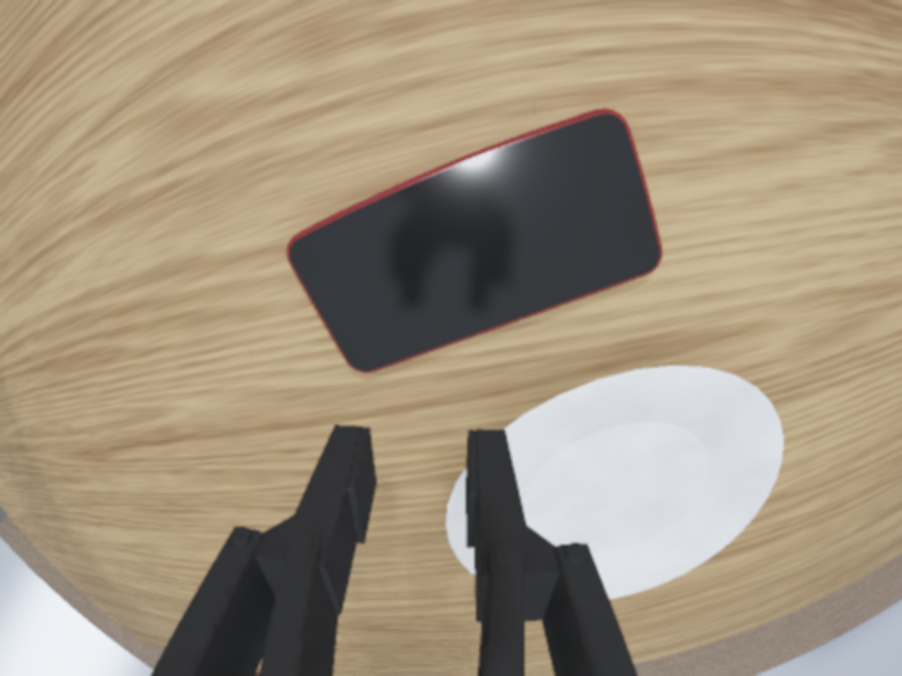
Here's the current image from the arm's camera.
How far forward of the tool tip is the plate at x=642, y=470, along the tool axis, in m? 0.071 m
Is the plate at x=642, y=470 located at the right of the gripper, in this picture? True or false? true
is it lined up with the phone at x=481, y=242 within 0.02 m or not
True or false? false
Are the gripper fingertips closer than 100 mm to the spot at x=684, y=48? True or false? false
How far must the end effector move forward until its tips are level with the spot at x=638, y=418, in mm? 69 mm
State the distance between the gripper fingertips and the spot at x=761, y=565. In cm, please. 38.5 cm
